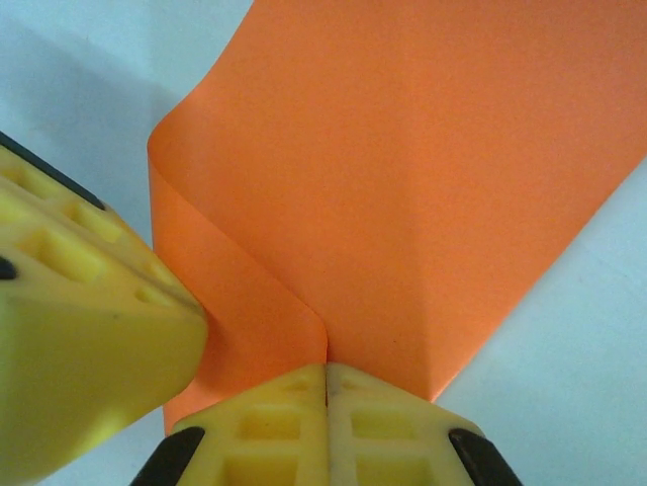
point <132, 76>/point <442, 221> closer to camera = point <442, 221>
camera range to point <492, 417> = 8.2 cm
point <286, 306> observed depth = 10.0 cm
point <256, 337> distance to camera = 10.2 cm
